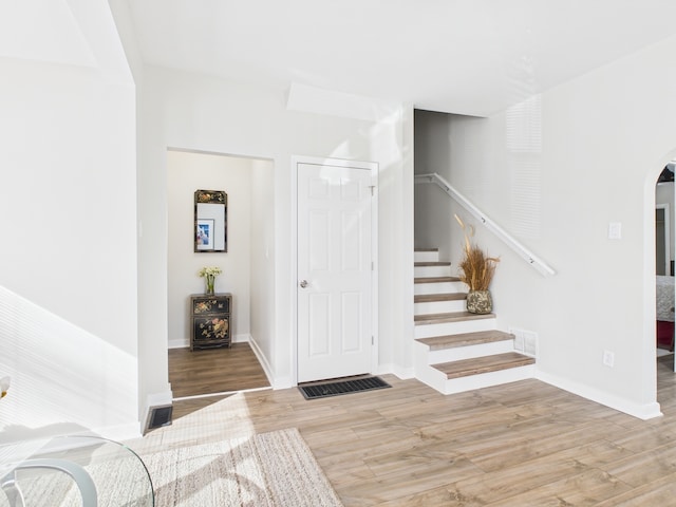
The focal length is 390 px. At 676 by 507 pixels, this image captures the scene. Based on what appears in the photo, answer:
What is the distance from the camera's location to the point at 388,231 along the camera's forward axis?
12.5ft

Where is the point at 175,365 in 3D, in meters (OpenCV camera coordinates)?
(-1.69, 1.17, 4.09)

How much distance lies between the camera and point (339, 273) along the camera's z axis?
3615mm

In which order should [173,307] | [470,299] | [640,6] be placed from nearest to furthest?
1. [640,6]
2. [470,299]
3. [173,307]

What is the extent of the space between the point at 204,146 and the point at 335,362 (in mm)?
2188

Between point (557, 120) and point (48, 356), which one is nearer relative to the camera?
point (48, 356)

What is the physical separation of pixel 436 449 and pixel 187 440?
156cm

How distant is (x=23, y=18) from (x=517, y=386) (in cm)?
425

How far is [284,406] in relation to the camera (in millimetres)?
3041

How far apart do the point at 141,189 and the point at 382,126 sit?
223cm

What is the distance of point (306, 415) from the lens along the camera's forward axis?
2871 millimetres

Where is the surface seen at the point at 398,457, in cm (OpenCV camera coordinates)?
(36, 120, 230)

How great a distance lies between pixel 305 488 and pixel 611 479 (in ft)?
5.29

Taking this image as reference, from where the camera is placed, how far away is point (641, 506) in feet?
6.08

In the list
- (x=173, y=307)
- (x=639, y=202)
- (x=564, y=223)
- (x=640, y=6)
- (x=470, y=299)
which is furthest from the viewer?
(x=173, y=307)

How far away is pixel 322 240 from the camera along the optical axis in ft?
11.6

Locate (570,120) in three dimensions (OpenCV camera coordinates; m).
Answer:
(1.95, -1.11, 3.29)

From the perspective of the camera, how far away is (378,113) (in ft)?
12.1

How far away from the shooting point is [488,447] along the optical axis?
7.91 feet

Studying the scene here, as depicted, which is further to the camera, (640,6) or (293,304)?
(293,304)

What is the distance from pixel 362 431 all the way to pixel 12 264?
238cm

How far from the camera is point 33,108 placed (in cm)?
233

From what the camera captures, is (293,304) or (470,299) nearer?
(293,304)
